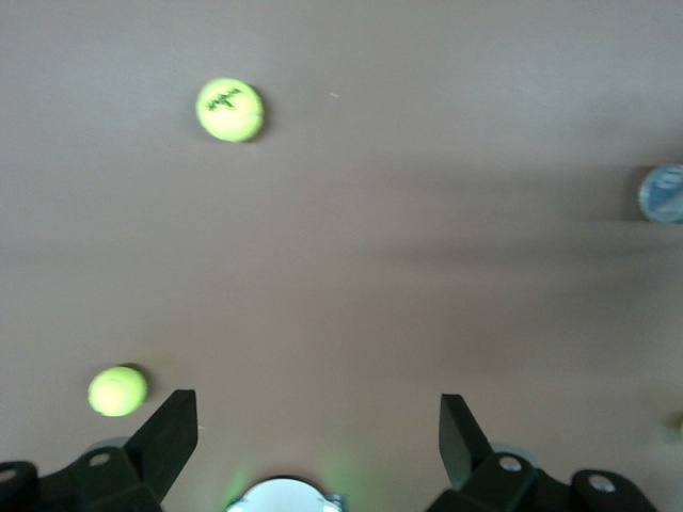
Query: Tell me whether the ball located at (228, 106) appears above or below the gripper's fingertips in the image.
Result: In the image, the ball located at (228, 106) is above the gripper's fingertips.
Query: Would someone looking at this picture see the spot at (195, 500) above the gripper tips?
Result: No.
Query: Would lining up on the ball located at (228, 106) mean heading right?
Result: No
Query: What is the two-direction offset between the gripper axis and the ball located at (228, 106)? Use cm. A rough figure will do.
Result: Move the gripper 12 centimetres to the left and 20 centimetres up.
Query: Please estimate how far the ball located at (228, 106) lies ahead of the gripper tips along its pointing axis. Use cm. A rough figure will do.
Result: Close to 30 centimetres.
